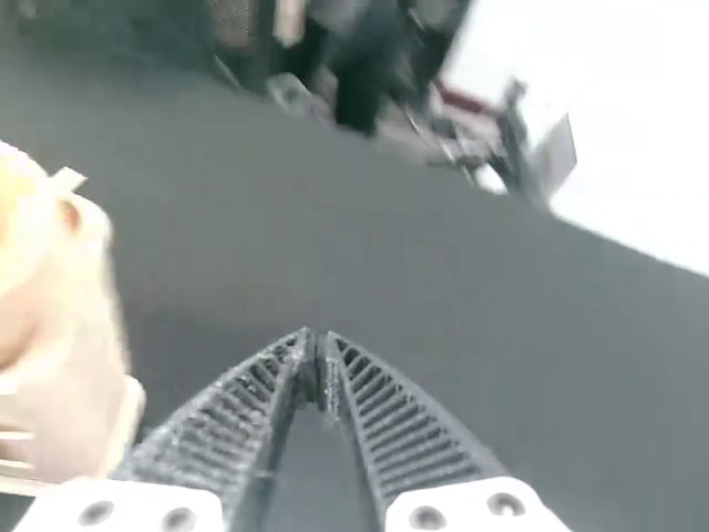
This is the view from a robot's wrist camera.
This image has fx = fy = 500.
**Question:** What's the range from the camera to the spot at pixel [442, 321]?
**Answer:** 376 mm

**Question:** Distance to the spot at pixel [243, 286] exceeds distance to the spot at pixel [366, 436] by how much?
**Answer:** 258 mm

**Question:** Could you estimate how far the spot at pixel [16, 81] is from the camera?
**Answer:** 407 mm

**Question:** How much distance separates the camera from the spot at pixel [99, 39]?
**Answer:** 457 mm

